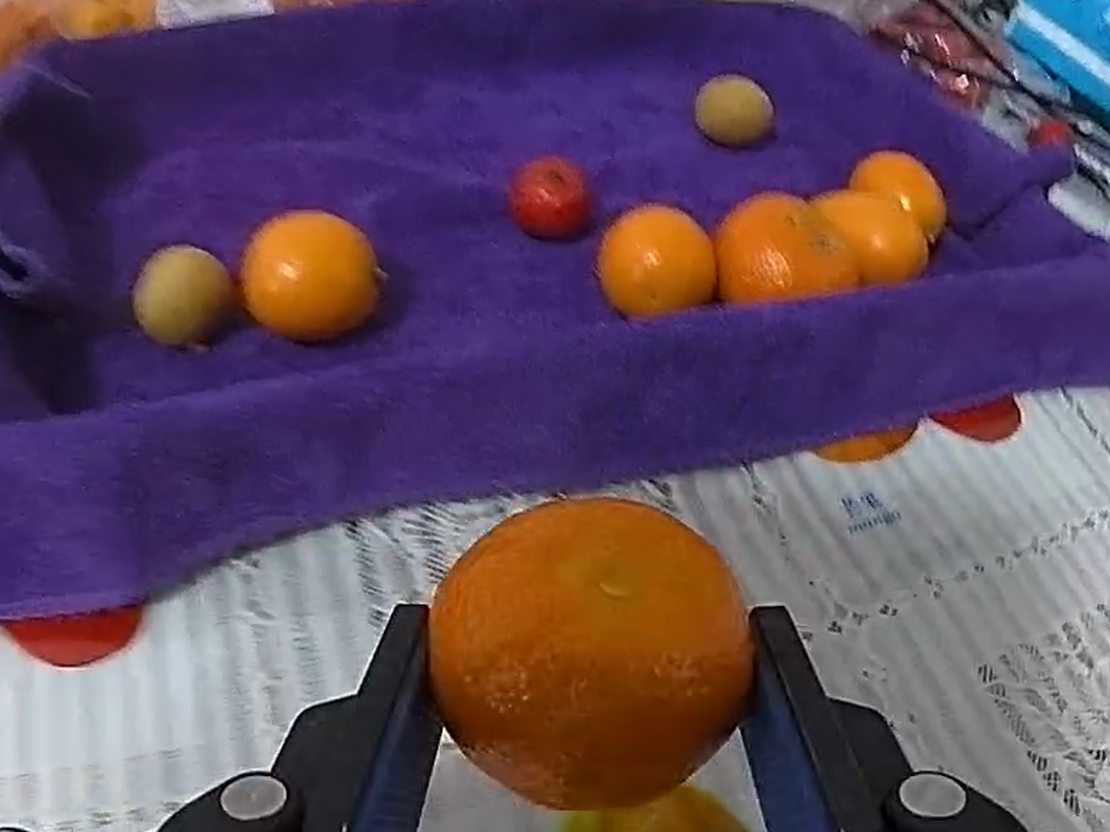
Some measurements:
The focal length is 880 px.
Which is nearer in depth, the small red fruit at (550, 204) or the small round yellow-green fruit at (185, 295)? The small round yellow-green fruit
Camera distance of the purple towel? About 145 millimetres
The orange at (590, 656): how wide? About 37 millimetres
